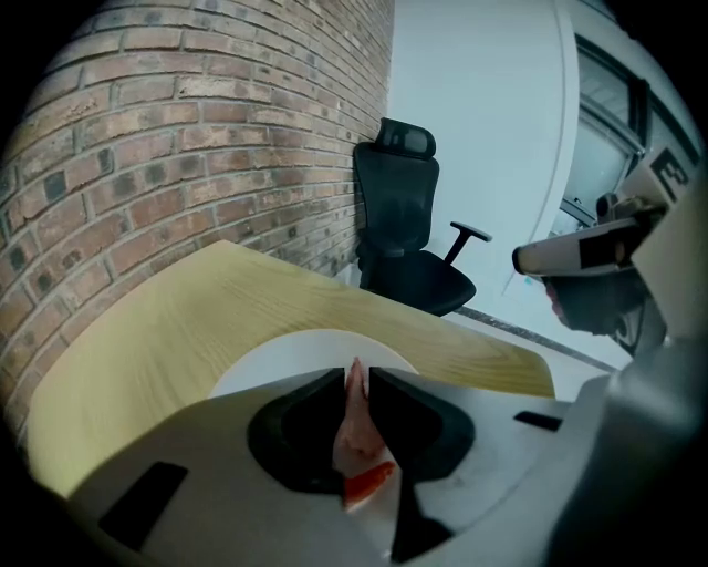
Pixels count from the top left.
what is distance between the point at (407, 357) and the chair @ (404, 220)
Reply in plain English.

Measured in 3D, the distance from the point at (407, 357) to the chair @ (404, 220) is 87.0 cm.

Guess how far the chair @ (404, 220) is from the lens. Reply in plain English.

The camera sees the chair @ (404, 220) at a depth of 86.1 cm.

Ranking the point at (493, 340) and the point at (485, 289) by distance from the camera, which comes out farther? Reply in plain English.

In this photo, of the point at (493, 340) and the point at (485, 289), the more distant one is the point at (485, 289).

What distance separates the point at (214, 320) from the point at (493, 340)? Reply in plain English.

In the real scene, the point at (214, 320) and the point at (493, 340) are separated by 30.0 cm, point to point.

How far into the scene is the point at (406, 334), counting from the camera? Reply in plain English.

The camera is separated from the point at (406, 334) by 14.8 cm.

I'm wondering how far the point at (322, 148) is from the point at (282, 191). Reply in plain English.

Measured in 3D, the distance from the point at (282, 191) to the point at (322, 148) is 24.0 cm.

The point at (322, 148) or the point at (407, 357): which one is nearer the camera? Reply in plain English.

Checking the point at (322, 148) against the point at (407, 357), the one with less depth is the point at (407, 357).

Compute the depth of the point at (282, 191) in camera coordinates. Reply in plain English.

The range from the camera to the point at (282, 191) is 44.3 cm.

